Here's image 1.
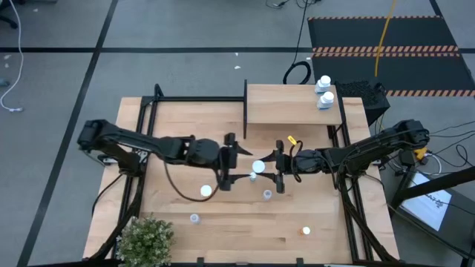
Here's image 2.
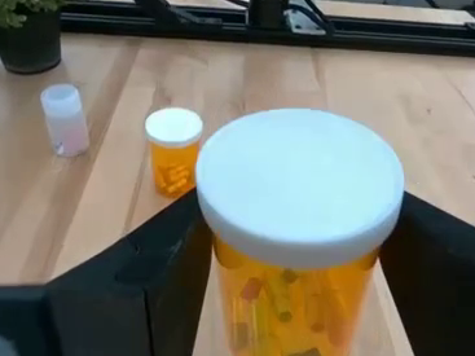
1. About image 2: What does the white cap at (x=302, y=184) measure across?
0.042 m
